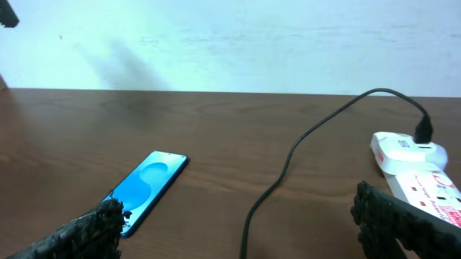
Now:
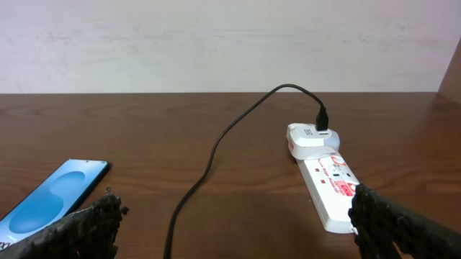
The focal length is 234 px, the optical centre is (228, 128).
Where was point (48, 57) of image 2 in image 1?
[139, 59]
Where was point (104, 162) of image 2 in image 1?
[184, 157]
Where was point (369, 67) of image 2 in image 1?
out of view
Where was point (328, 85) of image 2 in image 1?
[424, 89]
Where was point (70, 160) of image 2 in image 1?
[155, 151]
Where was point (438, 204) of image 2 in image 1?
out of view
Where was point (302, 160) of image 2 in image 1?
[393, 175]
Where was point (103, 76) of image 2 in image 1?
[182, 75]
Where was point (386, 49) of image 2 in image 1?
out of view
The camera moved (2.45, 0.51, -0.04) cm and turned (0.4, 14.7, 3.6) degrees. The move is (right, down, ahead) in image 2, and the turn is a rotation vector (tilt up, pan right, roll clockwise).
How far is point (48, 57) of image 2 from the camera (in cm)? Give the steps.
In image 1: (139, 59)
Lens distortion: small
Without the rotation = (139, 59) rotated by (-0.4, -14.7, -3.6) degrees = (56, 59)
Shift in x = 56 − 48 = 8 px, too small to triangulate
Estimated depth ≈ 57.2 cm
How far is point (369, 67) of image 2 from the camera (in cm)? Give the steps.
In image 1: out of view, so can't triangulate
Estimated depth ≈ 57.3 cm
